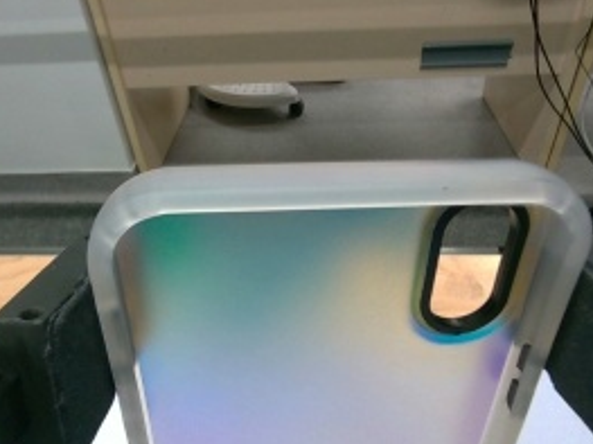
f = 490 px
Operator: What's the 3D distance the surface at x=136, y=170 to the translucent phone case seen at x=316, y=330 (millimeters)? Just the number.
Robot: 1482
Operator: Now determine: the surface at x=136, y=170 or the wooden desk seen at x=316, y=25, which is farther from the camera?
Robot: surface at x=136, y=170
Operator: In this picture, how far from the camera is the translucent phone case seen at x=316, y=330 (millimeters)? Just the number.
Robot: 79
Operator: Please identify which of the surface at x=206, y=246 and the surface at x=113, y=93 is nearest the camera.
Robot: surface at x=206, y=246
